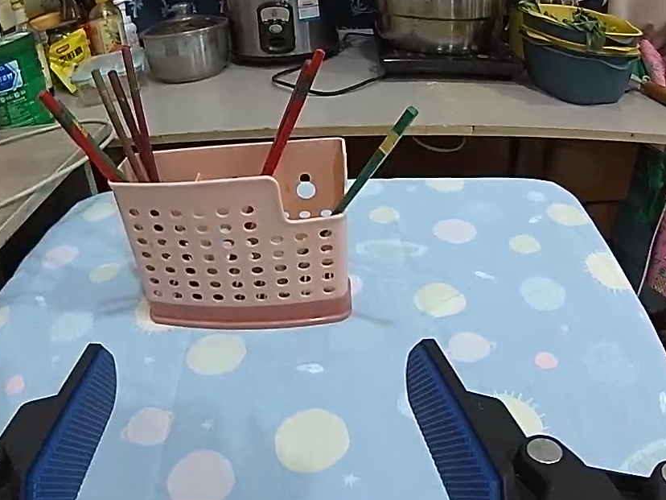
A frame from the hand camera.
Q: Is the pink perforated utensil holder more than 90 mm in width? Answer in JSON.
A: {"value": true}
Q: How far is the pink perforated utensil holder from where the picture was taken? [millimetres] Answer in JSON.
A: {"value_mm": 392}
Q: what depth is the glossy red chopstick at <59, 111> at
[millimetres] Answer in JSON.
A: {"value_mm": 332}
